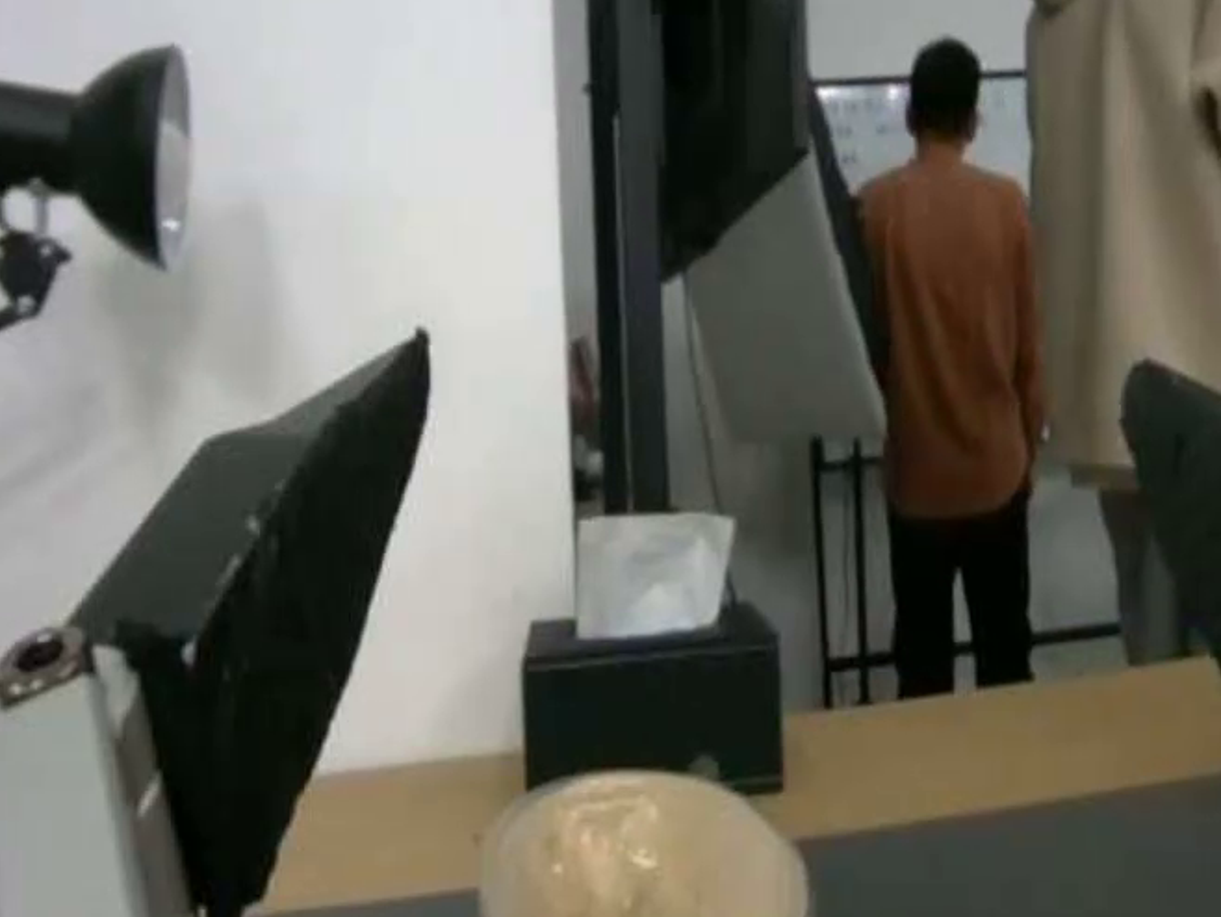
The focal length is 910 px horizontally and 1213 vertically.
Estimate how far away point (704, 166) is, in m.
1.020
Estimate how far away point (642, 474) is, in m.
1.011
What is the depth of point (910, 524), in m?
2.472
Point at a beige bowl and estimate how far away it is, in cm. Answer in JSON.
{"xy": [622, 875], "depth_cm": 50.3}
